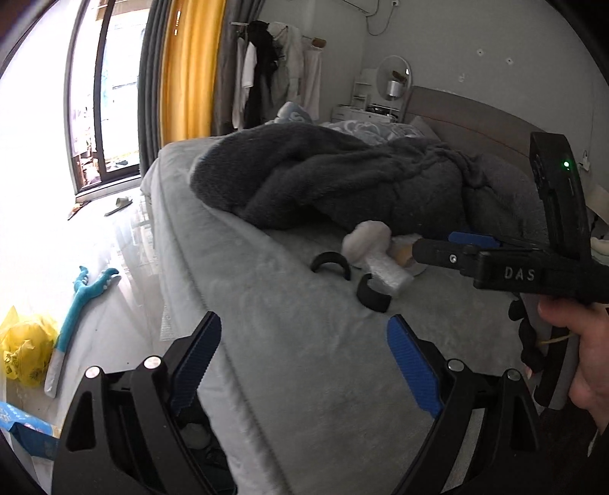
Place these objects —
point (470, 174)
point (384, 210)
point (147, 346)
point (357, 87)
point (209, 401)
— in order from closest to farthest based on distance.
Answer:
point (209, 401)
point (384, 210)
point (470, 174)
point (147, 346)
point (357, 87)

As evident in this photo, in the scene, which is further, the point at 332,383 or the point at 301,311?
the point at 301,311

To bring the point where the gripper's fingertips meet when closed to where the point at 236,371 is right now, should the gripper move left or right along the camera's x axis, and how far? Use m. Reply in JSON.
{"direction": "left", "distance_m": 0.055}

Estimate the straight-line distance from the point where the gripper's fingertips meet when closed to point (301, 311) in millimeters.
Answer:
93

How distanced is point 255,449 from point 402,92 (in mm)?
2504

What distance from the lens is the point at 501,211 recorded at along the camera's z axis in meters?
0.292

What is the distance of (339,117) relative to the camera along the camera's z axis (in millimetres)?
2194

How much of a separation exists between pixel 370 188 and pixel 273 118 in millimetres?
1915

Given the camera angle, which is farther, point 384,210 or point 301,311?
point 384,210

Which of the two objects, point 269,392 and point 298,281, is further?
point 298,281

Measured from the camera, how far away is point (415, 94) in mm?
1632

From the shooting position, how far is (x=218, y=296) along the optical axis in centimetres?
23.3

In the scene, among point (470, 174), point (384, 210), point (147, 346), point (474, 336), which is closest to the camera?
point (474, 336)

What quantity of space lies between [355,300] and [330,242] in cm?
12.8

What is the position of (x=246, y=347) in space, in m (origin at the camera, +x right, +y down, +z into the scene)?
(-0.049, 0.083, 0.188)

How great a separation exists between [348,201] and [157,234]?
453 mm

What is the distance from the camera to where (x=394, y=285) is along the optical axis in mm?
244

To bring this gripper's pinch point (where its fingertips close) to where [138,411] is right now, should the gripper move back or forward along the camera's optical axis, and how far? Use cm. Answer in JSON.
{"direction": "back", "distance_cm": 8.4}

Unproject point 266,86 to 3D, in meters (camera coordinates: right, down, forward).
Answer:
(-0.292, -1.311, 1.492)

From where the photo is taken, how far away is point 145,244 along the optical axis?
97.7 centimetres

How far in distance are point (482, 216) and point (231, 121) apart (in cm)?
181.8

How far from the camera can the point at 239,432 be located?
13.7 cm

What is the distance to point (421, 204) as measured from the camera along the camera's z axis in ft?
1.079

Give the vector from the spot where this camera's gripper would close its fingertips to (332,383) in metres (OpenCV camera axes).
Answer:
(0.023, 0.067, 0.032)

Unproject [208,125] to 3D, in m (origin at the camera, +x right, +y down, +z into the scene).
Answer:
(-0.769, -1.023, 1.580)

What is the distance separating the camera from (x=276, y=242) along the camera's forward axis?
1.003 ft

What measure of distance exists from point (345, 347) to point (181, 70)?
1.947 m
